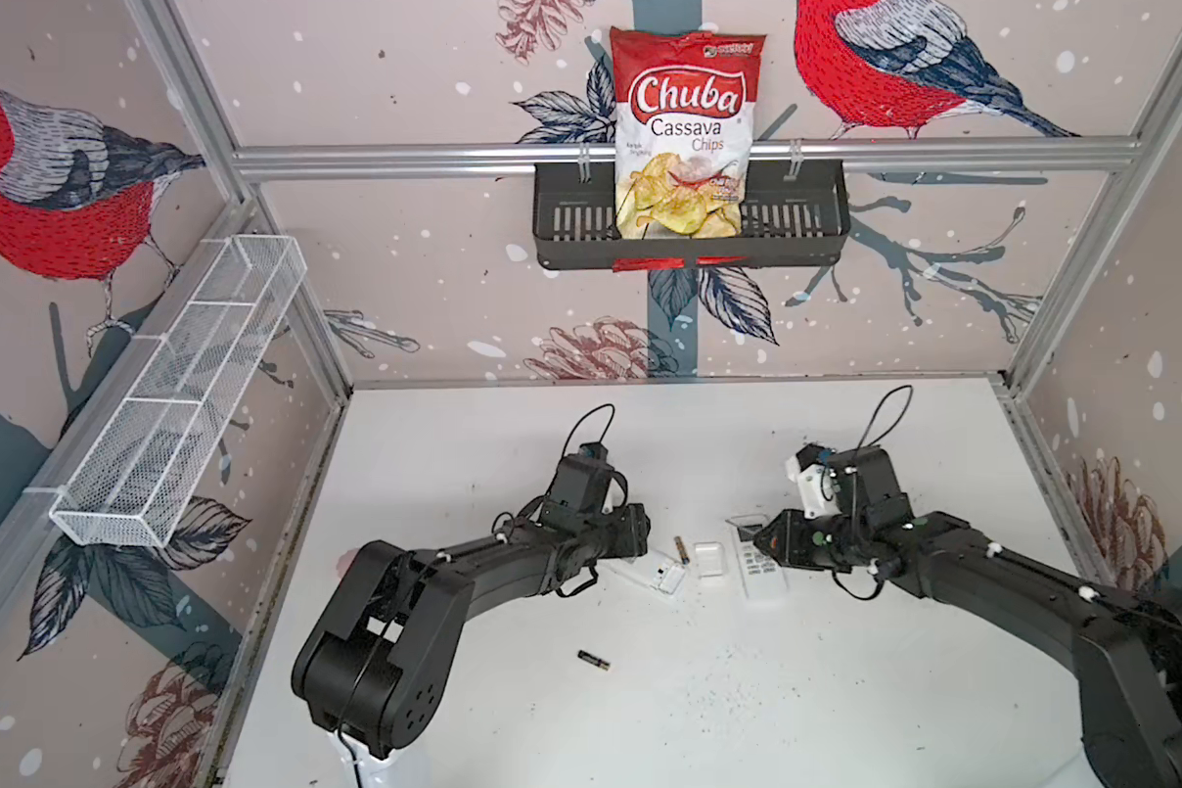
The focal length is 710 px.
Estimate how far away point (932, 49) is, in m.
0.885
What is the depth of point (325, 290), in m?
1.122
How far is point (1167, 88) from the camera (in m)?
0.877
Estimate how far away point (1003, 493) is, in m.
1.082
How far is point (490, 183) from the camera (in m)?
0.999
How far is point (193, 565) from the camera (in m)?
0.895
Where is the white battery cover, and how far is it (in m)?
(707, 559), 1.013 m
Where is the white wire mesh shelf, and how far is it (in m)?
(170, 400), 0.785 m
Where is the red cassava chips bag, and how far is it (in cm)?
(685, 104), 84.4 cm
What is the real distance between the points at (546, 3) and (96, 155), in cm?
51.9
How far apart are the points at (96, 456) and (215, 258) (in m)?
0.314
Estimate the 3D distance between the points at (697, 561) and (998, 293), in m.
0.661
